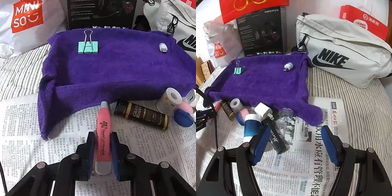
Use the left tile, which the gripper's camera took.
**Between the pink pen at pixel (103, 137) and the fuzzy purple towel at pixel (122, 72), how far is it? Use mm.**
Approx. 120 millimetres

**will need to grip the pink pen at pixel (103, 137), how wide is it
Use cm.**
Approx. 1.4 centimetres

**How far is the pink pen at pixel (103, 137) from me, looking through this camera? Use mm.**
Approx. 113 millimetres

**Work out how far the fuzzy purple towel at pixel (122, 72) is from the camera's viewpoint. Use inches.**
Approx. 7.2 inches

